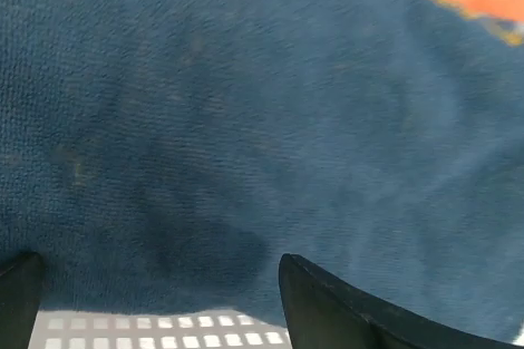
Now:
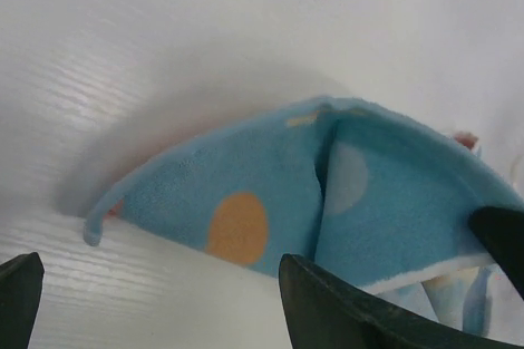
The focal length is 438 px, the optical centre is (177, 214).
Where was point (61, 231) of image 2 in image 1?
out of view
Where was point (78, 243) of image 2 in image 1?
out of view
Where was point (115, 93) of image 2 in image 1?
out of view
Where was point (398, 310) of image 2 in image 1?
on the gripper
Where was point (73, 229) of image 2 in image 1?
out of view
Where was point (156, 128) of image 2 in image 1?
out of view
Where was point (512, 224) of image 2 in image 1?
out of view
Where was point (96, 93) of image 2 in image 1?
out of view
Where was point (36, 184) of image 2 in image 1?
out of view
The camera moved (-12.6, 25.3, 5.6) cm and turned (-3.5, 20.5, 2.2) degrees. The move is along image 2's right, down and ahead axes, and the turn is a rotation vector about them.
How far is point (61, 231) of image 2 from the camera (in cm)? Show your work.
Same point in image 1: out of view, so can't triangulate
Depth ≈ 19.5 cm
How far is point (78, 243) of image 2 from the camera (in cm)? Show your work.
Same point in image 1: out of view, so can't triangulate
Depth ≈ 20.1 cm
